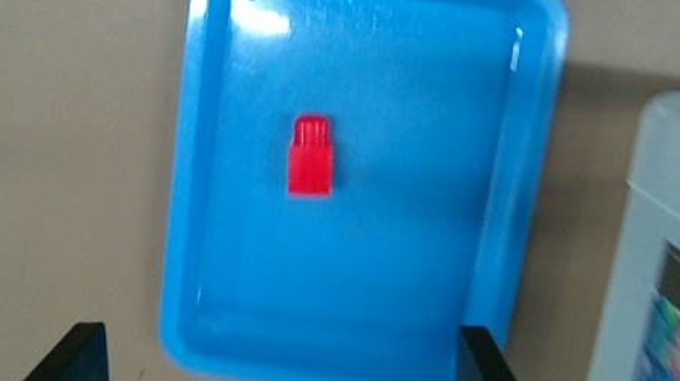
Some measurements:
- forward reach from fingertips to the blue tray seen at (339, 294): 309 mm
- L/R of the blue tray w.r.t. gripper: Right
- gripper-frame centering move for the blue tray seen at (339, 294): 26 mm right, 93 mm down
